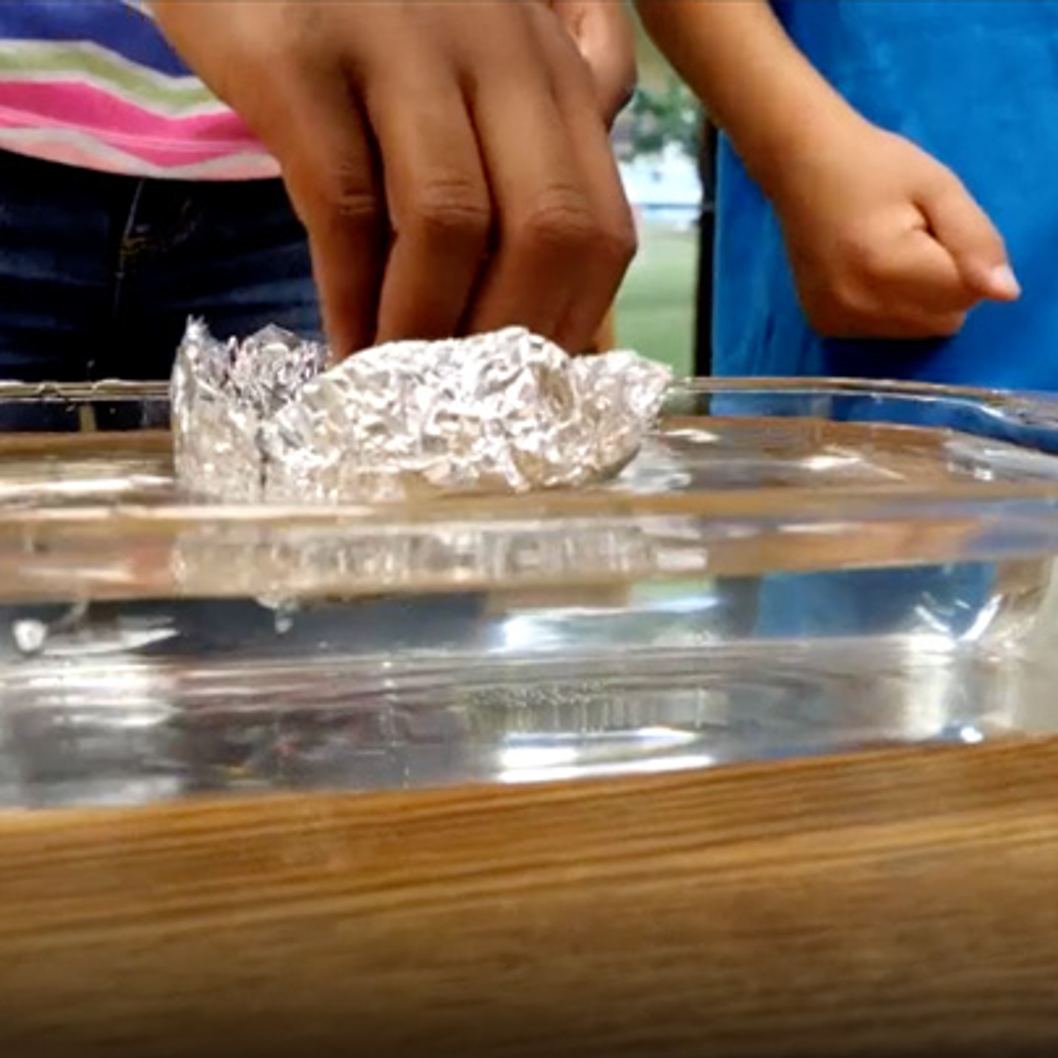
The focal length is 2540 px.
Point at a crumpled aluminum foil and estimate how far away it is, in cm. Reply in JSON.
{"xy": [404, 417], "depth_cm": 62.2}
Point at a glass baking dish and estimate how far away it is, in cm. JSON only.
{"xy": [477, 603], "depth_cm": 53.0}
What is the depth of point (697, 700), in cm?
56.2
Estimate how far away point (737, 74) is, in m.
0.961
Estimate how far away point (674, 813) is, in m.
0.525
